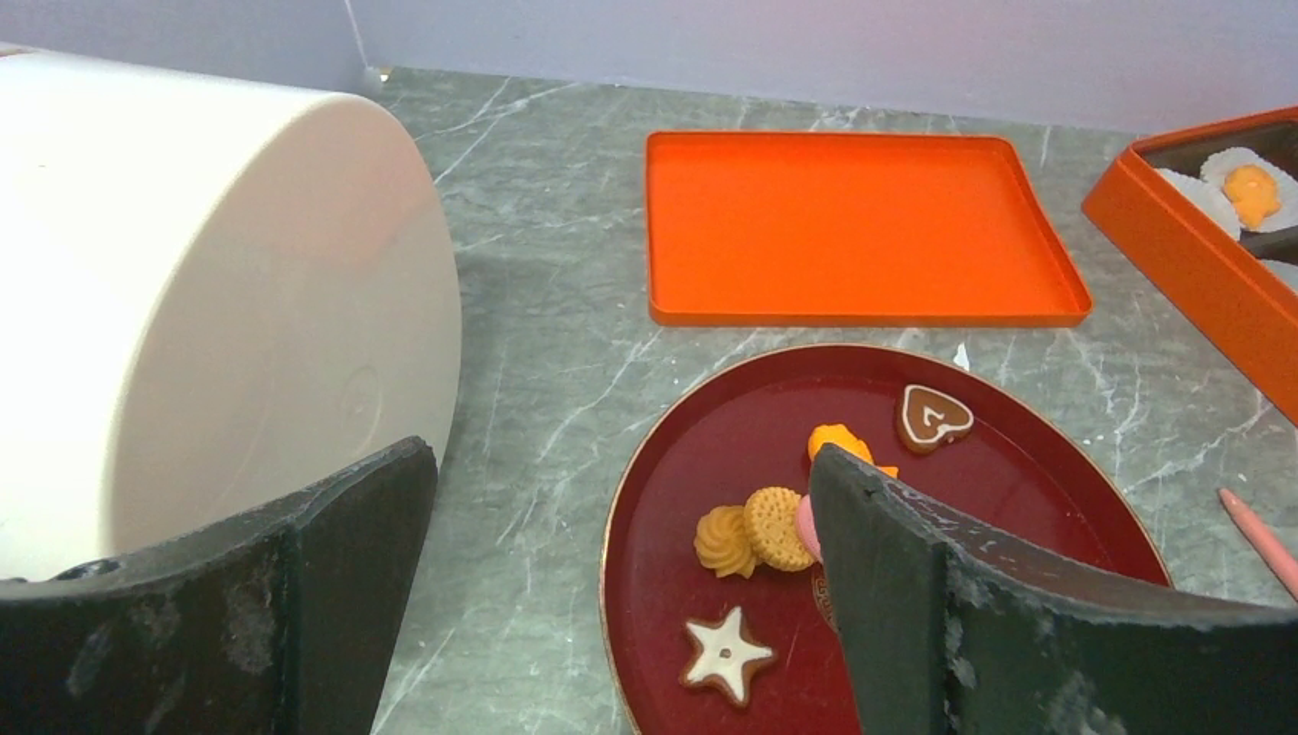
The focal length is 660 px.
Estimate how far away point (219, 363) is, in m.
0.18
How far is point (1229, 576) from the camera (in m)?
0.38
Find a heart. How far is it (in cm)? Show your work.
Position in the image: (934, 420)
Edges: (898, 412), (965, 434)
Span in pixels = sqrt((965 - 898)**2 + (434 - 412)**2) = 71 px
Actual span ~ 4.3 cm
Distance = focal length * actual span / span in pixels = 660 * 4.3 / 71 = 40.0 cm
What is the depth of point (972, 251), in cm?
51.4
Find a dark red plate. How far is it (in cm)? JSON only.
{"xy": [723, 447], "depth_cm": 41.0}
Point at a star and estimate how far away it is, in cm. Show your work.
Position in the image: (727, 659)
Edges: (690, 637), (764, 667)
Span in pixels = sqrt((764 - 690)**2 + (667 - 637)**2) = 80 px
Actual span ~ 3.9 cm
Distance = focal length * actual span / span in pixels = 660 * 3.9 / 80 = 32.2 cm
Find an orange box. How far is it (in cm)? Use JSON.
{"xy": [1200, 267], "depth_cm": 46.4}
